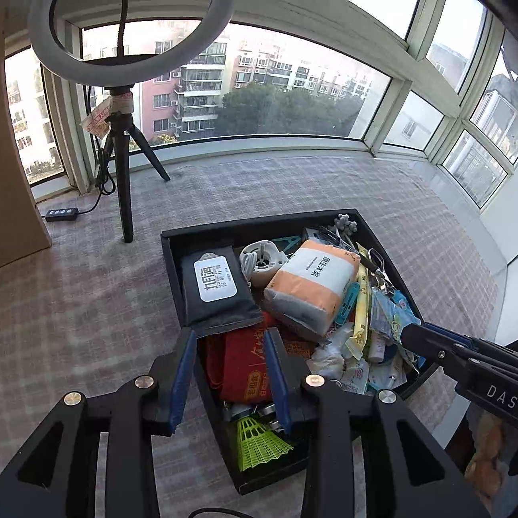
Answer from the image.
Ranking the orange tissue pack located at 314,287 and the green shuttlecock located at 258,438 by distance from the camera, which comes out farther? orange tissue pack
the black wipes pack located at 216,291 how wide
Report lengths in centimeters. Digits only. 7.0
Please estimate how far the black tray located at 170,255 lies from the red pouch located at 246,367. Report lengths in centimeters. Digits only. 15.7
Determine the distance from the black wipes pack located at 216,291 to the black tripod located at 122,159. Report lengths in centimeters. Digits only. 21.6
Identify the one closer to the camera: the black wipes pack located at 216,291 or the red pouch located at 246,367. red pouch
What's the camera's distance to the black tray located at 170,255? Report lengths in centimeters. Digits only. 29.0
